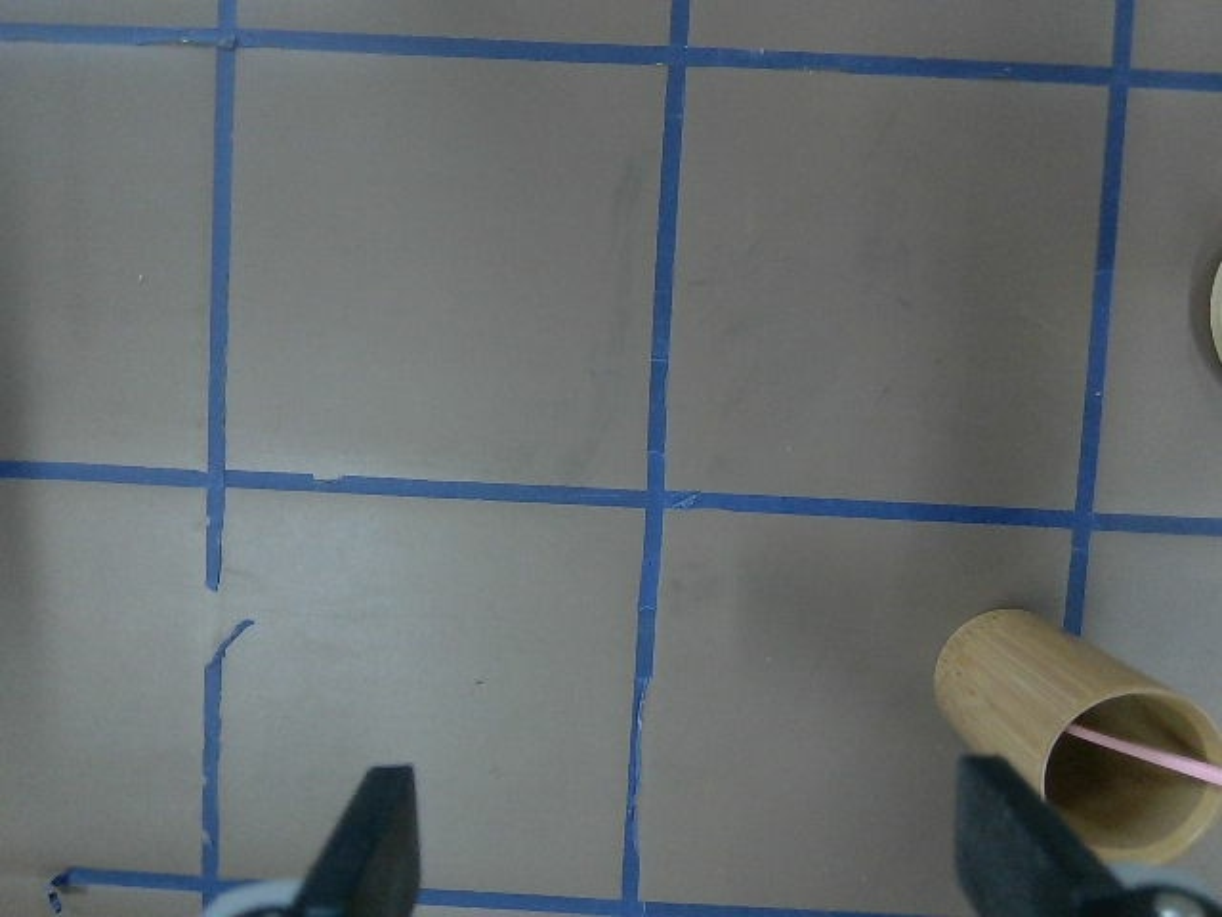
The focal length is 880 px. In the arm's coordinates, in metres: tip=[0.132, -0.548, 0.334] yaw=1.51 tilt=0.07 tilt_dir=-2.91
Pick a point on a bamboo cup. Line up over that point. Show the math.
Bamboo cup: pixel (1016, 679)
Where the gripper would land: (651, 548)
Gap right in the picture ≈ 0.171 m
Gap up in the picture ≈ -0.054 m
Picture right, in the arm's axes = (cos(yaw), sin(yaw)) = (cos(1.51), sin(1.51)) = (0.061, 0.998)
Picture up, in the arm's axes = (-sin(yaw), cos(yaw)) = (-0.998, 0.061)
Move = gap right · picture right + gap up · picture up = 0.171 · (0.061, 0.998) + (-0.054) · (-0.998, 0.061) = (0.064, 0.167) m
Target = tip + move = (0.132, -0.548) + (0.064, 0.167) = (0.196, -0.381) m
Distance to move = √(0.064² + 0.167²) = 0.179 m
Lined up already (within 0.02 m)? 0.179 ≥ 0.02, so no
